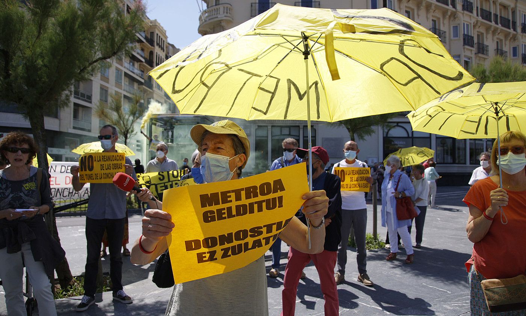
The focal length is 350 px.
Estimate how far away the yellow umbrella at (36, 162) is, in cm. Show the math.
Endpoints: (32, 160), (53, 160)
Actual size ~ 37.1 cm
Apparent size = 53 - 32 = 21 px
Distance from the camera = focal length * actual size / apparent size = 350 * 37.1 / 21 = 618.3 cm
